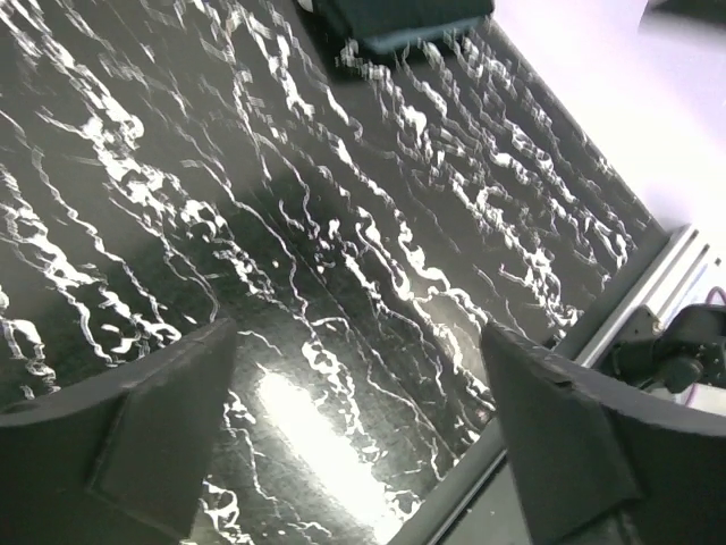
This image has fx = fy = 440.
depth from camera for the dark folded t-shirt at x=397, y=21
[cm] Answer: 60.6 cm
The dark folded t-shirt at x=397, y=21 to the spot at x=134, y=130, how far? [cm] Answer: 37.8 cm
The spot at x=432, y=118 is how far from the camera? [cm] Answer: 60.6 cm
Which has the larger depth value, the spot at x=25, y=118 or the spot at x=639, y=211? Answer: the spot at x=639, y=211
please estimate depth for the spot at x=429, y=89
[cm] Answer: 62.1 cm
how far the spot at x=639, y=211 from the spot at x=572, y=516
[cm] Answer: 73.7 cm
Please compare the spot at x=134, y=130 and the spot at x=572, y=516 and say which is nearer to the camera. Answer: the spot at x=572, y=516
Tell me the distance between the camera and the spot at x=436, y=437. [cm] Answer: 47.6 cm
